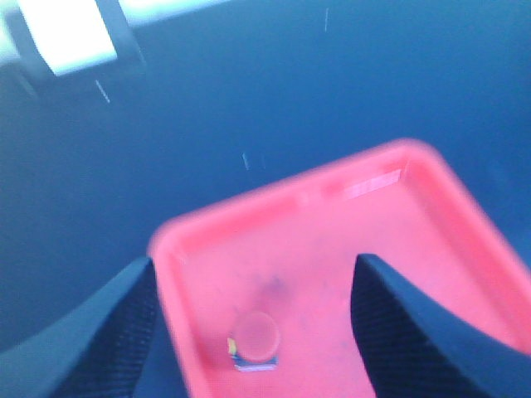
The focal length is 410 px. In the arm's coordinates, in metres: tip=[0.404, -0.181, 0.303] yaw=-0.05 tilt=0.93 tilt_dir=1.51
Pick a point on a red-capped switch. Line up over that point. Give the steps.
Red-capped switch: pixel (255, 340)
Going straight down, the gripper lands at: (244, 385)
Gap right in the image ~ 0.007 m
Gap up in the image ~ 0.025 m
Image right, in the arm's axes = (cos(yaw), sin(yaw)) = (cos(-0.05), sin(-0.05)) = (0.999, -0.050)
Image up, in the arm's axes = (-sin(yaw), cos(yaw)) = (0.050, 0.999)
Move = gap right * image right + gap up * image up = 0.007 * (0.999, -0.050) + 0.025 * (0.050, 0.999) = (0.008, 0.025) m
New position = tip + move = (0.404, -0.181) + (0.008, 0.025) = (0.412, -0.156) m
Length of the move = sqrt(0.008**2 + 0.025**2) = 0.026 m
Lined up before moving (within 0.02 m)? 0.026 >= 0.02, so no
